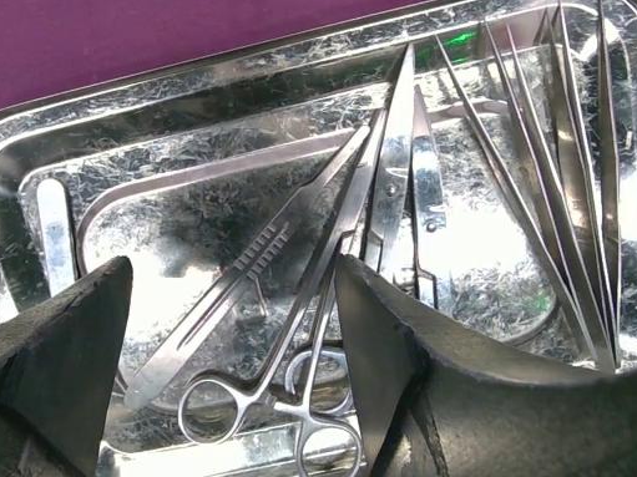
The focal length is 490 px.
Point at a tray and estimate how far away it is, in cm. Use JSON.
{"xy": [173, 160], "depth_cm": 17.0}
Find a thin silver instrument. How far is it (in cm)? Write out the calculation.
Position in the image: (221, 297)
Endpoints: (128, 406), (367, 127)
Size in pixels = √((367 − 128)² + (406 − 127)²) = 367 px
Actual size ≈ 13.9 cm
Depth = focal length × actual size ÷ size in pixels = 490 × 13.9 ÷ 367 = 18.6 cm
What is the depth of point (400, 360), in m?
0.085
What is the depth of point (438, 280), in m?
0.175
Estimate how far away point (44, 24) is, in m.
0.162
